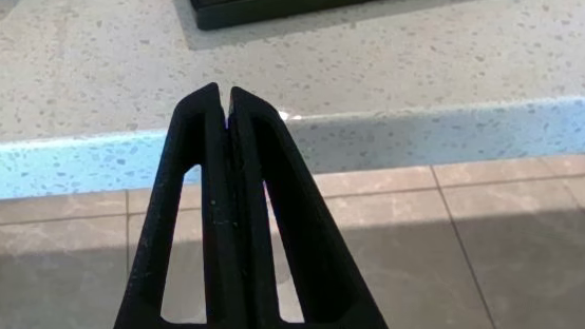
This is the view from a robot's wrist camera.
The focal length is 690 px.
1. How far does the point at column 15, row 18 lie from the point of view of this shot?
roughly 0.36 metres
2. Estimate how far from the lens the point at column 51, row 225 is.
roughly 1.26 metres
3. Report the depth value at the point at column 428, row 205.
roughly 1.34 metres
4. Looking at this photo, what's the depth of the point at column 559, row 281?
roughly 1.26 metres
5. Is the point at column 380, row 273 further away from the camera than the point at column 437, row 69?
yes
